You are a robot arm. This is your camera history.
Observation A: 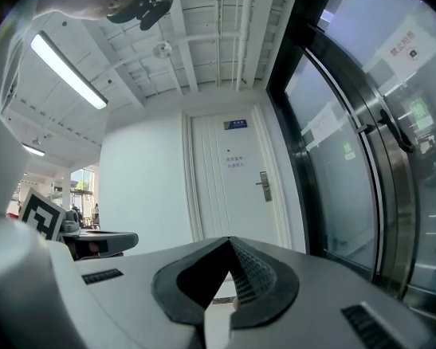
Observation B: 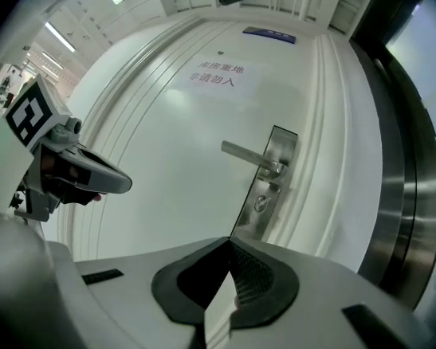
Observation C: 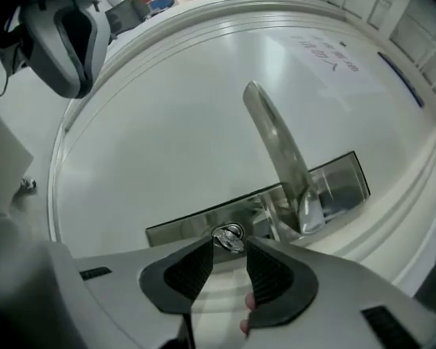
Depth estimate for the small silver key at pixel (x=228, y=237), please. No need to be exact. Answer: The depth is 12 cm.
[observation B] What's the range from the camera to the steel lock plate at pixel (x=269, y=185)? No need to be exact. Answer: It's roughly 25 cm from the lens.
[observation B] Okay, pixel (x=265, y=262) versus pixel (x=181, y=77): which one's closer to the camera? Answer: Going with pixel (x=265, y=262).
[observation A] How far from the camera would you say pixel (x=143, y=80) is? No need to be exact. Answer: About 133 cm.
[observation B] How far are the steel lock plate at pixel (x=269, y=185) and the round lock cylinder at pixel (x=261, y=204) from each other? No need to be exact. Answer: 5 cm
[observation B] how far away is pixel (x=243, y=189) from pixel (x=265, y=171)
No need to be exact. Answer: 7 cm or so.
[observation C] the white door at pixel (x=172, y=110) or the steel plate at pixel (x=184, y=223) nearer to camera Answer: Should be the steel plate.
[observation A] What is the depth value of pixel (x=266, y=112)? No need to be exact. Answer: I'd say 141 cm.
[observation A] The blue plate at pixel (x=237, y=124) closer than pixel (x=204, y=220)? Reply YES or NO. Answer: NO.
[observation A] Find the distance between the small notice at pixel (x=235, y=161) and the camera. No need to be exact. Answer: I'd estimate 133 cm.
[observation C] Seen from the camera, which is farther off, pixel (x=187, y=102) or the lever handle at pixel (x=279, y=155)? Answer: Pixel (x=187, y=102) sits farther back.
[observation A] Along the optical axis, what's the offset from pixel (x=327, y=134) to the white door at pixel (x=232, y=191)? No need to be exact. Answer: Around 49 cm deeper.
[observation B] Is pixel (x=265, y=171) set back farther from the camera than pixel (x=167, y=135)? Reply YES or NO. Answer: NO.
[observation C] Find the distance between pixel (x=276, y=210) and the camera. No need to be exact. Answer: The camera is 11 cm from pixel (x=276, y=210).
